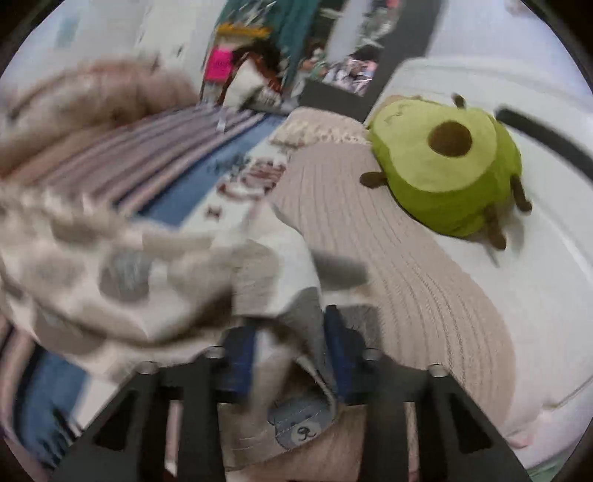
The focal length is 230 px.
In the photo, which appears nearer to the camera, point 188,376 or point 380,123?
point 188,376

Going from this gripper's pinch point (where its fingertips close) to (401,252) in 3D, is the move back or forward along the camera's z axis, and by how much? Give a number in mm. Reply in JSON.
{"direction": "forward", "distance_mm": 111}

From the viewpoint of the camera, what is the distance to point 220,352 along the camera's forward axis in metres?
0.079

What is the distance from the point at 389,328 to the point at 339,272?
5.6 cm

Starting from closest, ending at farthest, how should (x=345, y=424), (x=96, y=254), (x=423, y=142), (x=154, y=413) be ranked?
(x=154, y=413) < (x=345, y=424) < (x=96, y=254) < (x=423, y=142)

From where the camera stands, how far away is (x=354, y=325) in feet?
0.450

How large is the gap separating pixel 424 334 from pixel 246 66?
81.00 inches

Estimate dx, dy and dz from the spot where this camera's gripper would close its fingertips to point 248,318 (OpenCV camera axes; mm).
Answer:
(-22, -5, -24)

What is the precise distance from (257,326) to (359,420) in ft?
0.290

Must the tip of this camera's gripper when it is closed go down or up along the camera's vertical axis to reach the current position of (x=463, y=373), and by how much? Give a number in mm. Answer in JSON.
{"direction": "down", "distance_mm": 55}

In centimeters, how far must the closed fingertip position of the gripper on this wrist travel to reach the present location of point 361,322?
4.5

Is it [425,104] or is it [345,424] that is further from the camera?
[425,104]

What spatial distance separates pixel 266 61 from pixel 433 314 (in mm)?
2142

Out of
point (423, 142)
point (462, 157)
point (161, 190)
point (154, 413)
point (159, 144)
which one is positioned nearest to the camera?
point (154, 413)

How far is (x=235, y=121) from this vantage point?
827mm

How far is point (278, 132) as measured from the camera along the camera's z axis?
0.678 meters

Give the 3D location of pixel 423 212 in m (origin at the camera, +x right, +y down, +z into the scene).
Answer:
(0.213, -0.065, 0.321)

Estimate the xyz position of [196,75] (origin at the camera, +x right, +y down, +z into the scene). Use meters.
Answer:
(-1.183, -2.203, 2.008)

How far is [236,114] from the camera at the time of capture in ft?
3.044

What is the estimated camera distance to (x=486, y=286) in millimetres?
198

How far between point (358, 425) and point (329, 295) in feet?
0.297

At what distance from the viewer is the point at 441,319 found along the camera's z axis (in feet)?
0.503

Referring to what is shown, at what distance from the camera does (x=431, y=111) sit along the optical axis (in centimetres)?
32.4

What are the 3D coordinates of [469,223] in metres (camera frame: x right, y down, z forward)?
(0.281, -0.046, 0.278)

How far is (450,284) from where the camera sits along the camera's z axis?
195 mm

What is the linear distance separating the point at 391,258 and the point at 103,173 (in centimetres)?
55.8

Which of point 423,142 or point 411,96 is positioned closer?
point 423,142
